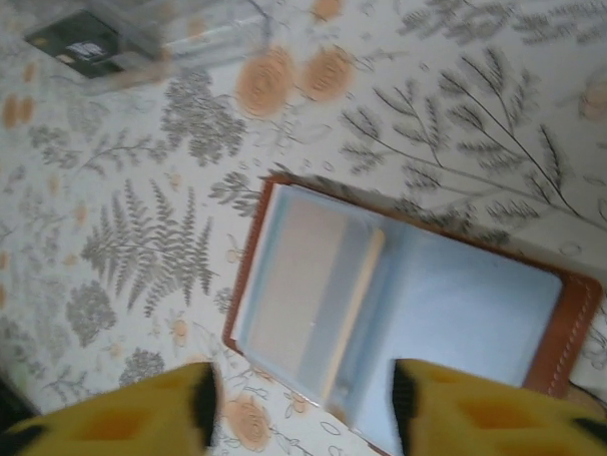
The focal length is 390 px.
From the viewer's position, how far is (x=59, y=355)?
34.6cm

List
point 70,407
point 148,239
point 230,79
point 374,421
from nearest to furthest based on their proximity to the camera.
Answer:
point 70,407 < point 374,421 < point 230,79 < point 148,239

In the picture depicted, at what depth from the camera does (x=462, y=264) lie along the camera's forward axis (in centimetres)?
15.6

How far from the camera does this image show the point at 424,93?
0.177 meters

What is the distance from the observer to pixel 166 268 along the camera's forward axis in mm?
269

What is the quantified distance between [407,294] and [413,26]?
0.403 ft

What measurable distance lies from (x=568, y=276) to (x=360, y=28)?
0.146 metres

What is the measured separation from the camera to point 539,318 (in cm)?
14.2

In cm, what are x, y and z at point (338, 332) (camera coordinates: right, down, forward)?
(1.6, 4.9, 18.4)

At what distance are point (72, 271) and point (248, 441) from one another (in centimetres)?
22.2

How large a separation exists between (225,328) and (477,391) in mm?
178

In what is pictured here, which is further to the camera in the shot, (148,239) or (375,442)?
(148,239)

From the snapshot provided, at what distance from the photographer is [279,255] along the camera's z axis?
0.205 metres

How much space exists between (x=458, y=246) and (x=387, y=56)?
0.319ft

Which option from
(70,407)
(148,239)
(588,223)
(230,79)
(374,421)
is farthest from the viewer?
(148,239)

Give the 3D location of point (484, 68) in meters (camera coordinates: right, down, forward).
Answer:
(0.076, -0.067, 0.164)

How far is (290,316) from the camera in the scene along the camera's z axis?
0.649ft

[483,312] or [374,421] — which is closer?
[483,312]

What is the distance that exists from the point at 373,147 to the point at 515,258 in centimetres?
8.0

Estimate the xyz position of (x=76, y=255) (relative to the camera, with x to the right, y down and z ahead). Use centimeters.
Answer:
(-19.7, 2.4, 33.6)

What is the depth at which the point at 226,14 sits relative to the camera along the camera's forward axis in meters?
0.247

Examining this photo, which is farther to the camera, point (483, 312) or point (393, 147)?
point (393, 147)

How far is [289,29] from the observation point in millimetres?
220
